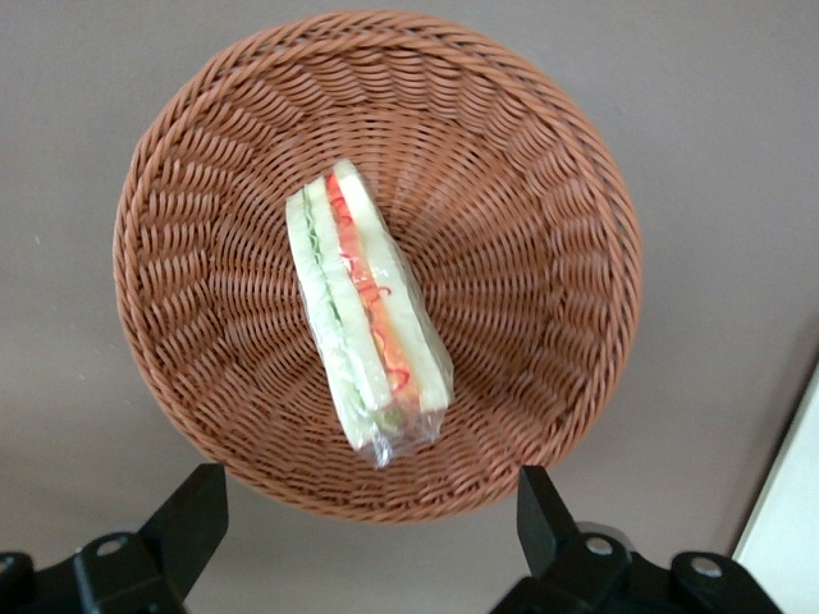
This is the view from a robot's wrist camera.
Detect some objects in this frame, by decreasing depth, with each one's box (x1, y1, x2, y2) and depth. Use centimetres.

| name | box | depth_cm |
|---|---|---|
| brown wicker basket | [114, 12, 641, 522] | 29.7 |
| wrapped sandwich | [287, 160, 453, 467] | 21.8 |

